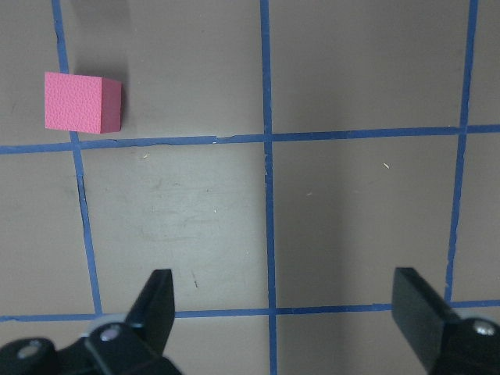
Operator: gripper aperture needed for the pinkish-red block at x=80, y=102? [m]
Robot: About 0.082 m across.
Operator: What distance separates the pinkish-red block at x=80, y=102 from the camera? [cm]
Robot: Somewhere near 38.4 cm.
